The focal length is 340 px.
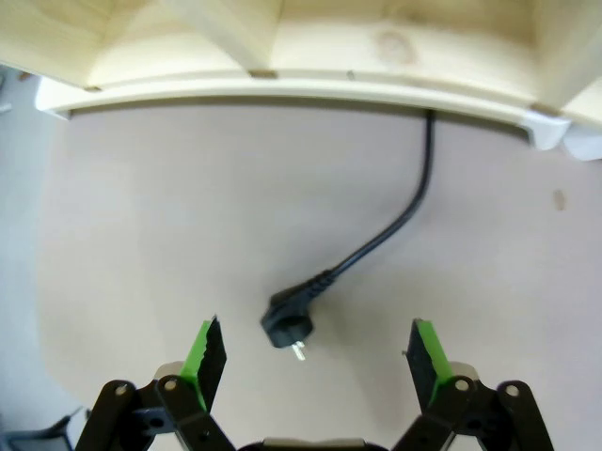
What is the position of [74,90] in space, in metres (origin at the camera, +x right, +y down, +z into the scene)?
(-0.246, -0.156, 0.289)

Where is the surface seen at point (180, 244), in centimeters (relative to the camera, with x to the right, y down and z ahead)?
(-11.4, 1.0, 30.6)

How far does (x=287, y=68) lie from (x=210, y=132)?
122 mm

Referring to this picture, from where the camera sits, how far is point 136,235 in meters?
0.324

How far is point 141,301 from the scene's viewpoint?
32.3 cm

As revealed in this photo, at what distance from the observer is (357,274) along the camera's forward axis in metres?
0.255

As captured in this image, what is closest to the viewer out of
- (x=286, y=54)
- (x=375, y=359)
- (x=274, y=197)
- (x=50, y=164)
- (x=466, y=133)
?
(x=286, y=54)

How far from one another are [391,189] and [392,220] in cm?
2.3

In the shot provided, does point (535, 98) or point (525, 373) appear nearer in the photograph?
point (535, 98)

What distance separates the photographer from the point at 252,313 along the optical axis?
283 millimetres

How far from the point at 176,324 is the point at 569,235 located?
354 millimetres

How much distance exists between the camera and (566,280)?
8.02 inches

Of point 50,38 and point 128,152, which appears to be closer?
point 50,38

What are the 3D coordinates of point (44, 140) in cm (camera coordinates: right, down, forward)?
(-38.3, -14.0, 39.2)

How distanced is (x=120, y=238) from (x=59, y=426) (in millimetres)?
255

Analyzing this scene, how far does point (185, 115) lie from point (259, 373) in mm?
251

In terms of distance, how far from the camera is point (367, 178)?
0.254 meters

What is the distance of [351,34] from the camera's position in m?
0.186

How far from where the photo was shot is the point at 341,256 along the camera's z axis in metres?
0.259

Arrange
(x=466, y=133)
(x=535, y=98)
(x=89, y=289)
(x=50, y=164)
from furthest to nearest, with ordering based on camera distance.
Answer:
1. (x=50, y=164)
2. (x=89, y=289)
3. (x=466, y=133)
4. (x=535, y=98)

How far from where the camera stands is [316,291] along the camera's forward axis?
24.4cm

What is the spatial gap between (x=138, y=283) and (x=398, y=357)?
0.260 meters

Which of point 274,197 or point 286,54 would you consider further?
point 274,197
